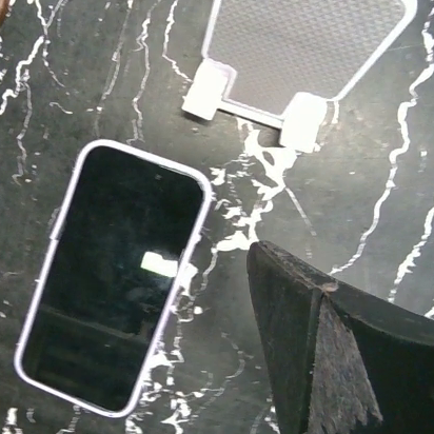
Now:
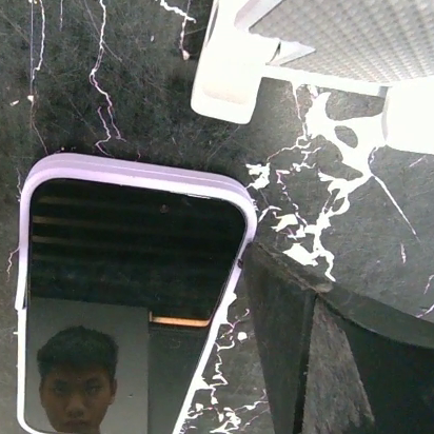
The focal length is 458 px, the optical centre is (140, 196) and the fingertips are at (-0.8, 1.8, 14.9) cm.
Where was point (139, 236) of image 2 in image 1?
[140, 196]
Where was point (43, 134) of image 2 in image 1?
[100, 130]
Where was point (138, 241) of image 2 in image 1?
[138, 199]
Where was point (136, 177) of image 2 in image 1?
[145, 155]
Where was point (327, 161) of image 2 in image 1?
[257, 172]
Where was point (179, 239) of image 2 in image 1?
[164, 202]
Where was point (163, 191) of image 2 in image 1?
[159, 165]
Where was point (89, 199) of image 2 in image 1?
[116, 164]
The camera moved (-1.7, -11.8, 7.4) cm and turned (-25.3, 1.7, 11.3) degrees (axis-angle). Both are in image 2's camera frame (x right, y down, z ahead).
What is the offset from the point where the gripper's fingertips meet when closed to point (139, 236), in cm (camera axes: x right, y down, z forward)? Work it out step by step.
In image 1: (140, 196)
Lens distortion: small
With the camera's turn undone = (140, 196) rotated by (25.3, -1.7, -11.3) degrees = (104, -18)
Shift in y = -18 − 236 = -254 px
Pixels from centre = -18 − 196 = -214 px
Depth = (focal length × move down − pixels from centre × move ahead) / shift = (458 × (-11.8) − (-214) × 7.4) / (-254) = (-5404.4 − (-1583.6)) / (-254) = -3820.8 / (-254) = 15.0 cm
Right of the camera = (x − centre x) × depth / focal length = (139 − 140) × 15.0 / 458 = 0.0 cm
Down from the camera = (y − centre y) × depth / focal length = (236 − 196) × 15.0 / 458 = 1.3 cm
From the fingertips = (right, down, depth) − fingertips = (0.0, 1.3, 15.0) − (-0.8, 1.8, 14.9) = (0.8, -0.5, 0.1) cm
Would closing now pinch that exact spot? yes
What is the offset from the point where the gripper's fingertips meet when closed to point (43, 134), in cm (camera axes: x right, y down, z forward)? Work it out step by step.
In image 1: (100, 130)
Lens distortion: small
With the camera's turn undone = (100, 130) rotated by (25.3, -1.7, -11.3) degrees = (41, -93)
Shift in y = -93 − 134 = -227 px
Pixels from centre = -93 − 196 = -289 px
Depth = (focal length × move down − pixels from centre × move ahead) / shift = (458 × (-11.8) − (-289) × 7.4) / (-227) = (-5404.4 − (-2138.6)) / (-227) = -3265.8 / (-227) = 14.4 cm
Right of the camera = (x − centre x) × depth / focal length = (43 − 140) × 14.4 / 458 = -3.0 cm
Down from the camera = (y − centre y) × depth / focal length = (134 − 196) × 14.4 / 458 = -1.9 cm
From the fingertips = (right, down, depth) − fingertips = (-3.0, -1.9, 14.4) − (-0.8, 1.8, 14.9) = (-2.2, -3.7, -0.5) cm
Would closing now pinch that exact spot? no
